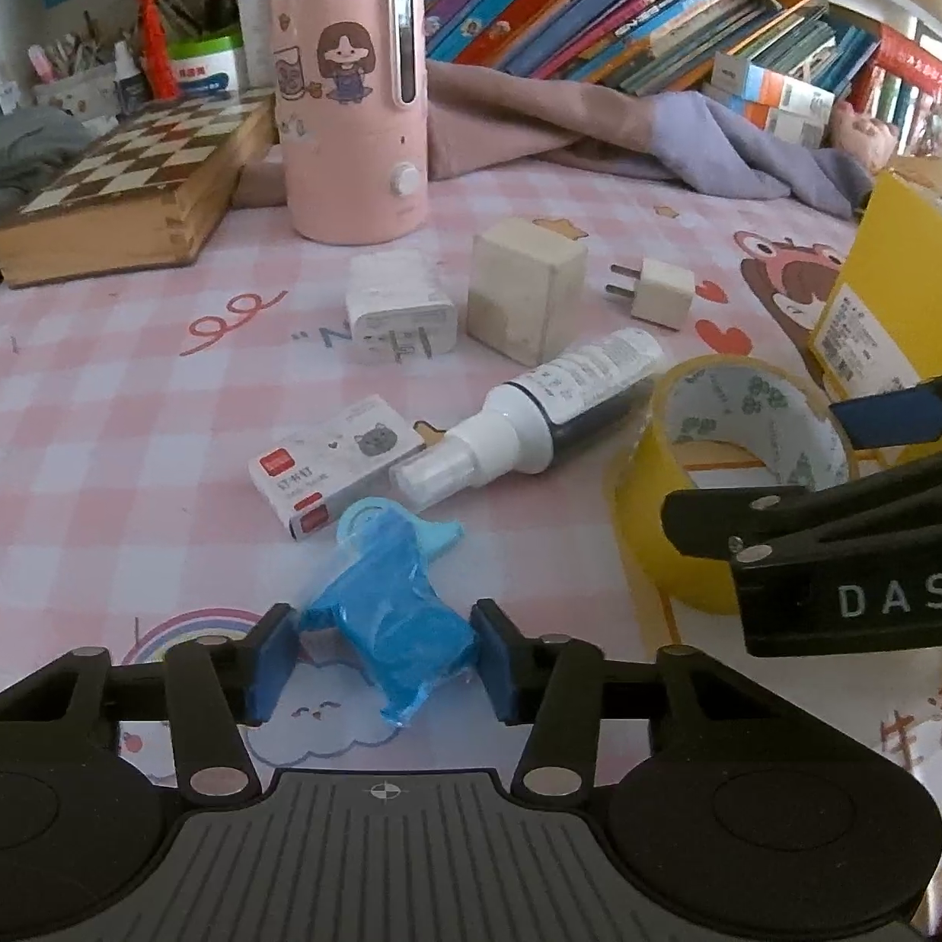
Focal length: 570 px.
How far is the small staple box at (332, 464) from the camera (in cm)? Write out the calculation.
Real size ≈ 5.5 cm
Edge pixels: (268, 501), (406, 422)
Apparent size = √((406 − 268)² + (501 − 422)²) = 159 px
Distance = focal length × real size ÷ apparent size = 570 × 5.5 ÷ 159 = 19.7 cm
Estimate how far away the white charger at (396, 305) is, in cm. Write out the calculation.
Real size ≈ 4.3 cm
Edge pixels: (347, 312), (450, 298)
Apparent size = √((450 − 347)² + (312 − 298)²) = 104 px
Distance = focal length × real size ÷ apparent size = 570 × 4.3 ÷ 104 = 23.6 cm
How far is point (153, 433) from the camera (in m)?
0.22
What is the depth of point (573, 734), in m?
0.07
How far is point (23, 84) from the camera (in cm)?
46.9
